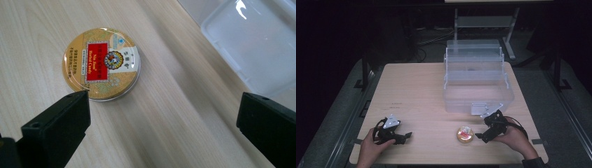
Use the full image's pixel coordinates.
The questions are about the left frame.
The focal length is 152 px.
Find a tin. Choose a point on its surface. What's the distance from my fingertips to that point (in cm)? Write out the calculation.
Where the fingertips would meet: pixel (159, 92), depth ≈ 11.2 cm
Tin: pixel (101, 63), depth ≈ 13.7 cm
Forward = object depth − fingertip depth = 13.7 − 11.2 = 2.5 cm
Right of the fingertips ≈ -5.1 cm
Down from the fingertips ≈ -2.4 cm
Total distance = √(forward² + right² + down²) = √(2.5² + (-5.1)² + (-2.4)²) = 6.2 cm
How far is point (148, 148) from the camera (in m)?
0.140
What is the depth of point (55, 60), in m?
0.163
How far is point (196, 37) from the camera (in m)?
0.174
